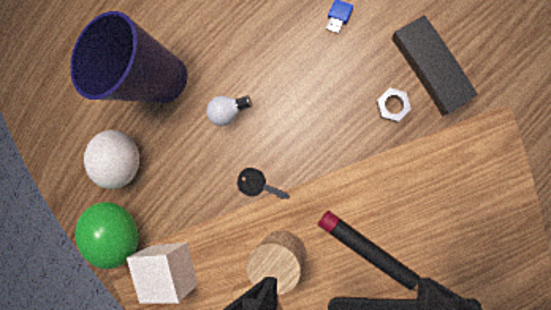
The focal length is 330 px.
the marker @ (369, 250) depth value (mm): 266
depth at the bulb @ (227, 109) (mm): 282
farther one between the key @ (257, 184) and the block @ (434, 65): key
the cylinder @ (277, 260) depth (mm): 251
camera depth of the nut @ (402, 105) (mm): 267
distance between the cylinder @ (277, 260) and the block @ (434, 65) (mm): 206
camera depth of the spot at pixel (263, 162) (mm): 300
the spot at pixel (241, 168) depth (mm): 304
